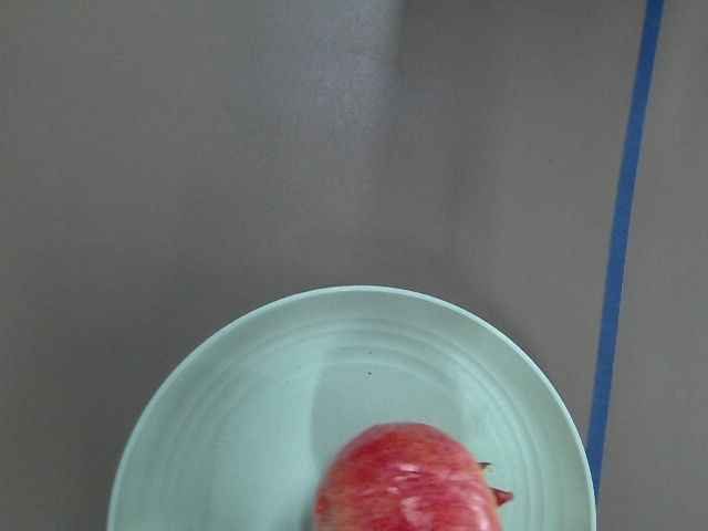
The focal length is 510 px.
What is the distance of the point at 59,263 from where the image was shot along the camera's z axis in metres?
0.255

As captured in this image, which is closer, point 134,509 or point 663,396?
point 134,509

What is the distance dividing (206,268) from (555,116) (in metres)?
0.213

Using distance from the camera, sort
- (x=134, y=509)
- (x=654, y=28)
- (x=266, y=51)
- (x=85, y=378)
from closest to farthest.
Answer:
1. (x=134, y=509)
2. (x=85, y=378)
3. (x=266, y=51)
4. (x=654, y=28)

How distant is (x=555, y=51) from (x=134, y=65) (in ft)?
0.769

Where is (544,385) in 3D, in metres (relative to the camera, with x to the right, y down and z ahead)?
(0.094, 0.060, 0.251)

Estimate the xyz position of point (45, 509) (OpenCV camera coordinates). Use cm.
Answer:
(-15.0, 12.0, 24.7)

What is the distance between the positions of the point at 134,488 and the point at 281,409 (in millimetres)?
73

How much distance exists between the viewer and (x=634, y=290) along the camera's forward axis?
0.294 meters

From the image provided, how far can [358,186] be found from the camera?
276 mm

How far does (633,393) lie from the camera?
0.290 meters

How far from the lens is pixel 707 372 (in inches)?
11.69

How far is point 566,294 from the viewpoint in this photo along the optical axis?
0.288m

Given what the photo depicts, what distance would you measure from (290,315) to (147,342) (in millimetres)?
78

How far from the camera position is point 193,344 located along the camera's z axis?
10.18 inches

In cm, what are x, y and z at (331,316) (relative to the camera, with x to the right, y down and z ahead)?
(-1.1, 2.6, 24.5)

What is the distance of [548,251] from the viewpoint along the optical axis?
288 mm

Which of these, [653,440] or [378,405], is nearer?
[378,405]

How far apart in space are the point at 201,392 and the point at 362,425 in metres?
0.082

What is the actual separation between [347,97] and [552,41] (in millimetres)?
126

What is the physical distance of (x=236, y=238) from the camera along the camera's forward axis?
265mm

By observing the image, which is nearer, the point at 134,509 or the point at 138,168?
the point at 134,509

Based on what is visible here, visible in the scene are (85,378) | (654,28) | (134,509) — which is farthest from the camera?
(654,28)
